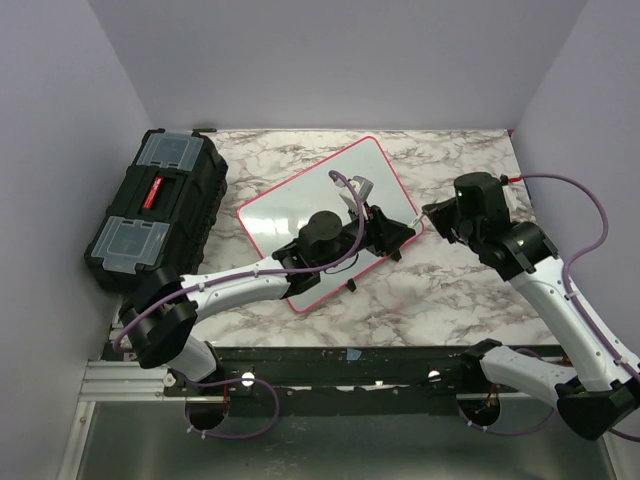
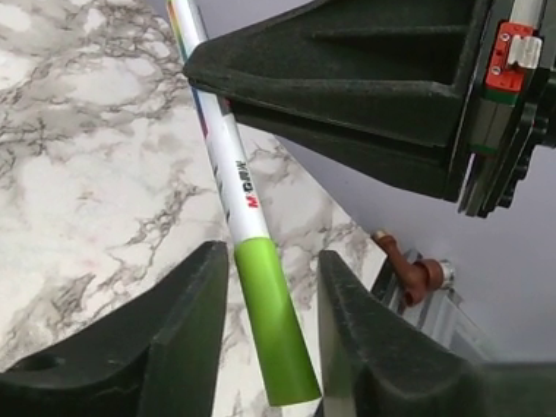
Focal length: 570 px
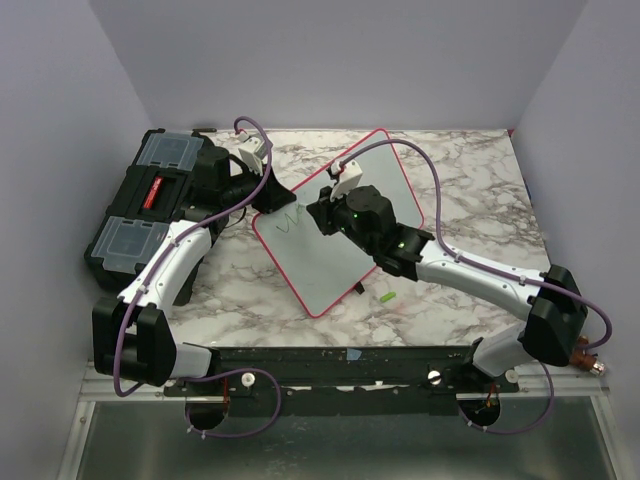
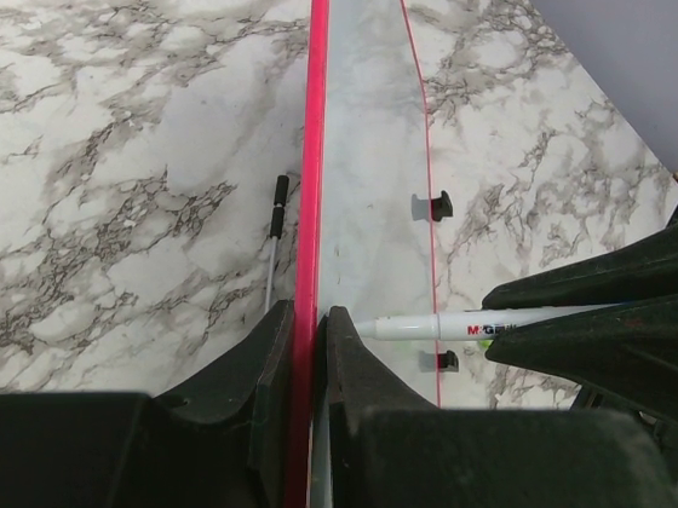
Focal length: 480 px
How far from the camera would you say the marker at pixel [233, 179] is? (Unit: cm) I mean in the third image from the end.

15.3 cm.

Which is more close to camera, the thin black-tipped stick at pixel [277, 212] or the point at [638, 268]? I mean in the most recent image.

The point at [638, 268].

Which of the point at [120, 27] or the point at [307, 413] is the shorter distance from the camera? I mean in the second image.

The point at [307, 413].

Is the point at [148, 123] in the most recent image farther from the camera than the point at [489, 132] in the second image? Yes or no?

Yes.

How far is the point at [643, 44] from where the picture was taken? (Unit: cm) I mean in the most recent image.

65.5 cm.

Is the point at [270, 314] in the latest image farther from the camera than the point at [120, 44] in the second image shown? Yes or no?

No.

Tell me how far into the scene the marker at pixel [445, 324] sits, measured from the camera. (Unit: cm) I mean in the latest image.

15.3 cm.

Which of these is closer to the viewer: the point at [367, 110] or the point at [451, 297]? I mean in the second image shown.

The point at [367, 110].

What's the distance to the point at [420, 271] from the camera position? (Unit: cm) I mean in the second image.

65.2 cm.

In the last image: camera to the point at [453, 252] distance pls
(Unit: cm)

47.9 cm.

